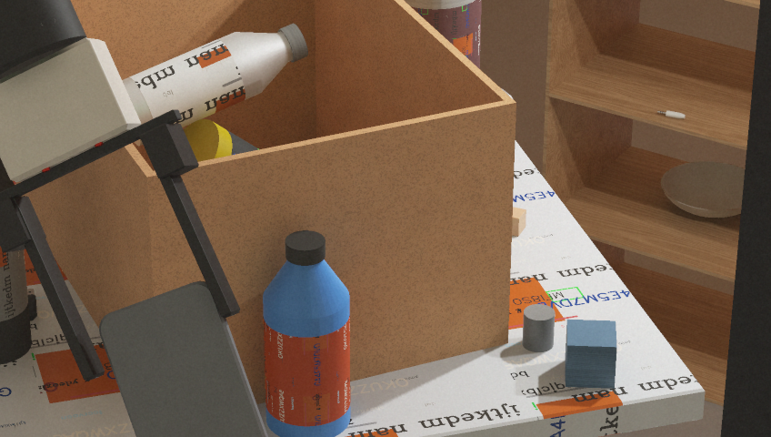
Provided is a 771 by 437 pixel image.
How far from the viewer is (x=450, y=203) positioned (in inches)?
69.80

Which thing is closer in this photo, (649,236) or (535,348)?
(535,348)

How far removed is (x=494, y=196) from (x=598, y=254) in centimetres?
23.0

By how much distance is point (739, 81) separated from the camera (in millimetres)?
3423

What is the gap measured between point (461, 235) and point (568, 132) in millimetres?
1715

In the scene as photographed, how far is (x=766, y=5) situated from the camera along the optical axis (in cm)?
227.7

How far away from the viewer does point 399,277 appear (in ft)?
5.86

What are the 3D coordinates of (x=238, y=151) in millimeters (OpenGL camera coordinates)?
(-119, 54, -1849)

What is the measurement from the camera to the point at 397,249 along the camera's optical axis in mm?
1772

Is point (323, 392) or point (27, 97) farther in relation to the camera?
point (323, 392)

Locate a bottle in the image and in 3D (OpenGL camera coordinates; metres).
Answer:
[214,75], at (-0.140, 0.117, -1.851)

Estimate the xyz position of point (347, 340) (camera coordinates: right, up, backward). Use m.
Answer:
(-0.029, -0.093, -1.722)

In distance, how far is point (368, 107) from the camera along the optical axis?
2.03m

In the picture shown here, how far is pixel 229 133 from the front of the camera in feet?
6.09

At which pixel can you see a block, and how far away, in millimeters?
[590,353], 1791 millimeters

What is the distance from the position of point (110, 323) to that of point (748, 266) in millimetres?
1254

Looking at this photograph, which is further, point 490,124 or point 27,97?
point 490,124

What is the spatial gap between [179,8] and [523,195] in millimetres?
356

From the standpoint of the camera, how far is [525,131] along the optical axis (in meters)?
4.25
